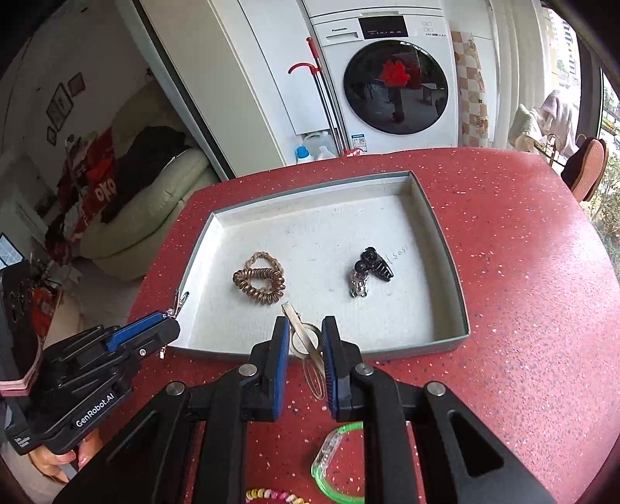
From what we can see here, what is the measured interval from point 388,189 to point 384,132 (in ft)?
3.145

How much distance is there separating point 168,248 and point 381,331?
391 millimetres

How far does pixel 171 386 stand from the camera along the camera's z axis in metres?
0.065

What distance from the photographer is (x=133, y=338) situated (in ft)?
0.441

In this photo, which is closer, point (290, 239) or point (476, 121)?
point (290, 239)

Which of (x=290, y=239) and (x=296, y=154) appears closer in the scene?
(x=290, y=239)

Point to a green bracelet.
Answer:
[326, 459]

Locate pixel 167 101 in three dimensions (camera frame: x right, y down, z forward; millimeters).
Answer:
(-791, -951, 972)

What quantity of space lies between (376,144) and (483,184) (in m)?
0.967

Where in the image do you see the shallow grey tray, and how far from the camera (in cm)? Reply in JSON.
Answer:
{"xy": [446, 248], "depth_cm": 18.5}

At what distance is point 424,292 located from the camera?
20.1 cm

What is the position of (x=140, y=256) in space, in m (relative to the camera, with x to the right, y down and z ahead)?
(-0.841, -0.046, 1.021)

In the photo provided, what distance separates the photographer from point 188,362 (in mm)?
239

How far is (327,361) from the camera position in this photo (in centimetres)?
8.8

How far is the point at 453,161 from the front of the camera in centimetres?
29.9

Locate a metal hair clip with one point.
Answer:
[306, 333]

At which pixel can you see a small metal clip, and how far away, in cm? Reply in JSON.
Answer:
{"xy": [179, 301], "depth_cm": 24.9}

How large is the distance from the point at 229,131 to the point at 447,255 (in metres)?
0.971

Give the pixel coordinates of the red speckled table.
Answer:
(523, 291)

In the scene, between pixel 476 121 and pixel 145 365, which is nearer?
pixel 145 365

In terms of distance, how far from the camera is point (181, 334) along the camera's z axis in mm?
244

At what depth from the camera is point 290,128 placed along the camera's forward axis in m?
1.106
